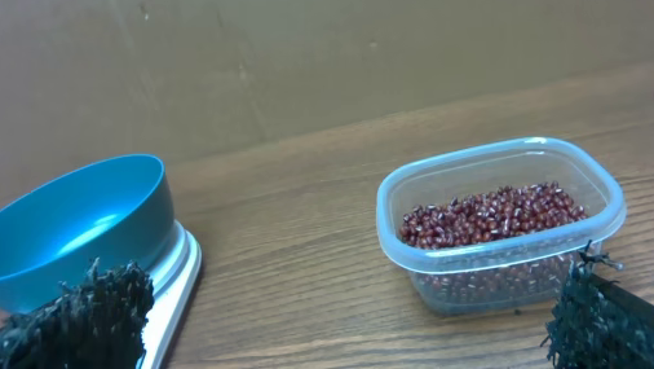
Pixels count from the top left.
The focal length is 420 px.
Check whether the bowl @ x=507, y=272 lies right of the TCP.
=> Yes
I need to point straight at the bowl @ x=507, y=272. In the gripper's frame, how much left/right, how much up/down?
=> Right by 0.09 metres; down by 0.12 metres
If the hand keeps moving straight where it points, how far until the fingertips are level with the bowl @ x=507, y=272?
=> 0.13 metres
